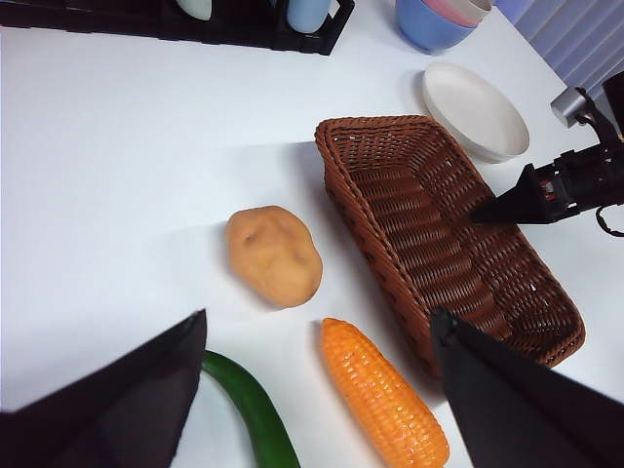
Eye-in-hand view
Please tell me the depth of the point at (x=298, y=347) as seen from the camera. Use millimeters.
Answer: 366 mm
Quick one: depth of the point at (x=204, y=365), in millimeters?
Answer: 309 mm
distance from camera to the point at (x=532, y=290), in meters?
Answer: 0.443 m
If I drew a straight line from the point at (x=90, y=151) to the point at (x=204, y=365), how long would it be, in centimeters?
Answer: 21.2 cm
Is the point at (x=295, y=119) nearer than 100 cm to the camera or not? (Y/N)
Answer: Y
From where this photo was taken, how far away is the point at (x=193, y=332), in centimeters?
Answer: 11.6 cm
